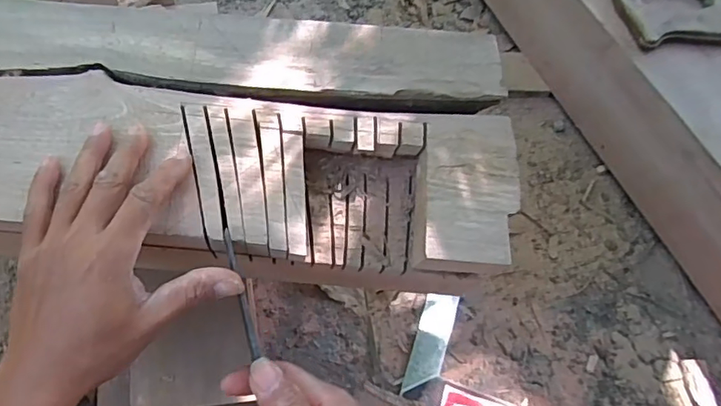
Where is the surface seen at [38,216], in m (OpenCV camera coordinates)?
(-0.204, 0.009, 0.305)

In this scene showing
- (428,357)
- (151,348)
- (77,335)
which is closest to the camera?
(77,335)

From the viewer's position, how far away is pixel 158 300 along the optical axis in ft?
0.99

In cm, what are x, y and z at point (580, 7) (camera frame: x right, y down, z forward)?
(26.0, -23.9, 68.7)

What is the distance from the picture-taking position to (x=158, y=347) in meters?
0.42

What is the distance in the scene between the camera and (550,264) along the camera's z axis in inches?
27.56

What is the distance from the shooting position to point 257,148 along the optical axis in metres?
0.35

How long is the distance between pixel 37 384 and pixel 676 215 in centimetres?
68.3

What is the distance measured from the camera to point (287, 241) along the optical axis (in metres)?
0.34

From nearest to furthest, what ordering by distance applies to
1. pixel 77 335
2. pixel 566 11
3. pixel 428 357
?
pixel 77 335 → pixel 428 357 → pixel 566 11

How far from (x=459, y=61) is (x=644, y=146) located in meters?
0.40

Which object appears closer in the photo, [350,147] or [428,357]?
[350,147]

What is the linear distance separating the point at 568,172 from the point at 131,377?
608 millimetres

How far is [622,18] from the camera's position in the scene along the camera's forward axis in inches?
26.17

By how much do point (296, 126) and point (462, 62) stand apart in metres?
0.13

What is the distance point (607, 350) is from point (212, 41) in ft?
1.85

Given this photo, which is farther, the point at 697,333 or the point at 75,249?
the point at 697,333

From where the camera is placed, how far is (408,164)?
40.5 centimetres

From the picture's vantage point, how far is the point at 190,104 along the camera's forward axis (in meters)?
0.36

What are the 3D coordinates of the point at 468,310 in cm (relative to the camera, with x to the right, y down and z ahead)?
(12.5, 13.0, 66.9)

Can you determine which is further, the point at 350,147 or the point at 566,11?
the point at 566,11

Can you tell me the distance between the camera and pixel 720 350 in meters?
0.68

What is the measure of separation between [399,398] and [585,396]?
0.21 meters
